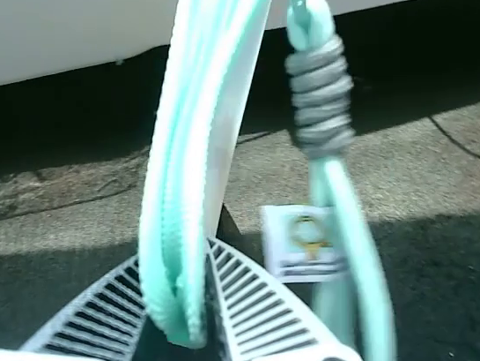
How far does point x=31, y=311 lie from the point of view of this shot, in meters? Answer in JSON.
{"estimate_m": 0.244}
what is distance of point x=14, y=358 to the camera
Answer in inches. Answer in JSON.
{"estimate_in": 2.7}
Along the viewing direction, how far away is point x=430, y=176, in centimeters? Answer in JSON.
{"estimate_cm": 25.4}
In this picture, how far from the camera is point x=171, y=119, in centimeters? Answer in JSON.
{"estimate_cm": 12.1}
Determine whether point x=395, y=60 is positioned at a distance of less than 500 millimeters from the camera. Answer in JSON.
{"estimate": true}
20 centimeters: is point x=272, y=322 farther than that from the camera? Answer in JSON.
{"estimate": false}
